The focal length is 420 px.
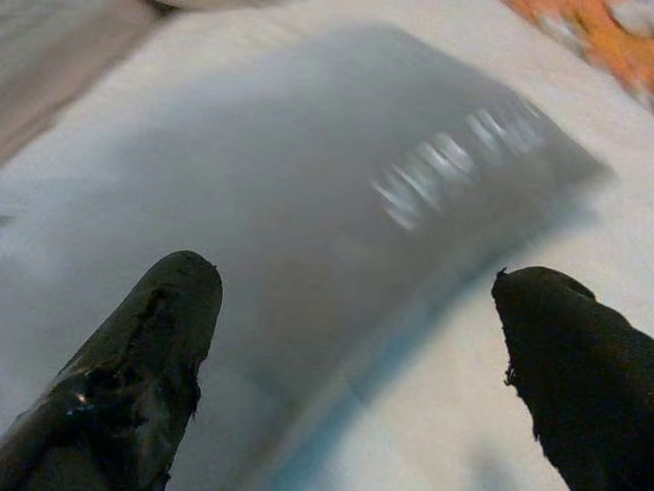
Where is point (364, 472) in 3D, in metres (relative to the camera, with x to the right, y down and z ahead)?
(0.021, 0.124, 0.225)

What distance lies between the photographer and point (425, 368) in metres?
0.257

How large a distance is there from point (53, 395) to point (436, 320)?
0.237 m

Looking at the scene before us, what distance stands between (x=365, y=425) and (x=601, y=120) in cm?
37.6

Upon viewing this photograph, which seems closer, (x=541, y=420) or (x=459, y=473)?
(x=541, y=420)

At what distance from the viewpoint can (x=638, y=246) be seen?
0.305 m

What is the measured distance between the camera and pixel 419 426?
0.778ft

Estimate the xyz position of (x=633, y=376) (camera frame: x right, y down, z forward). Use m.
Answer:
(0.046, 0.020, 0.063)

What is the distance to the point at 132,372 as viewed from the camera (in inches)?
2.43

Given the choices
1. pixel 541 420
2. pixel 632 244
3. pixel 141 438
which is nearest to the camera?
pixel 141 438

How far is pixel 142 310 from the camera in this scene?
0.071 meters

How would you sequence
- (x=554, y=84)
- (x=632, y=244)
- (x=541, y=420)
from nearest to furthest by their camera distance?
1. (x=541, y=420)
2. (x=632, y=244)
3. (x=554, y=84)

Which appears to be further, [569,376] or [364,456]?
[364,456]

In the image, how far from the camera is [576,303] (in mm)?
80

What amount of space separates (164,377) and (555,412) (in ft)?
0.230

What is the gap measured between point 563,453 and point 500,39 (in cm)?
63.6

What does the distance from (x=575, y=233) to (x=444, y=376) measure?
158mm

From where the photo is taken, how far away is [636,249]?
11.93 inches

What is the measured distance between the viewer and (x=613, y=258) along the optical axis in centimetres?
30.0

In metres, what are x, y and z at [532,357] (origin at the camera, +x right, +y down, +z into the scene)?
(0.042, 0.023, 0.085)

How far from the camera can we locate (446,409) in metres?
0.241

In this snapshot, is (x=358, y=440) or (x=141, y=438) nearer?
(x=141, y=438)

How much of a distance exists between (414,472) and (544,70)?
488mm
